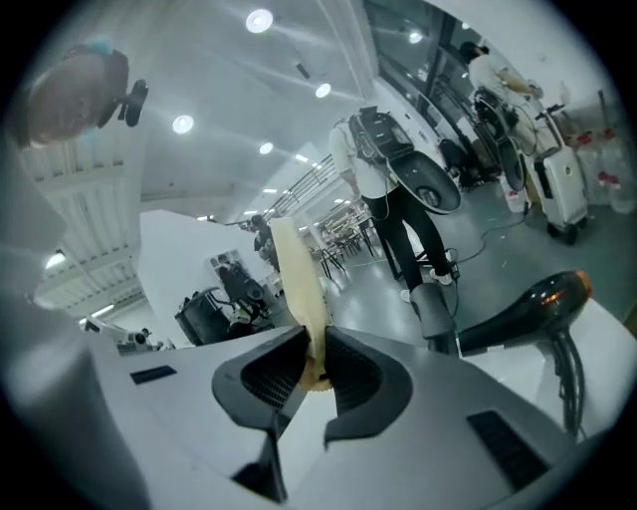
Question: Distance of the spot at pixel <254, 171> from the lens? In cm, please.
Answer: 614.0

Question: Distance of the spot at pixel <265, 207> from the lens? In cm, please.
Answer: 770.8

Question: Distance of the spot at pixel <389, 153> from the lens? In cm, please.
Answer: 73.0

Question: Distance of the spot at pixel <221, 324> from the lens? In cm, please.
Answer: 194.7

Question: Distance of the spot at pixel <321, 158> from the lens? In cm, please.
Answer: 638.5

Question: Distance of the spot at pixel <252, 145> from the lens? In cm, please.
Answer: 484.6

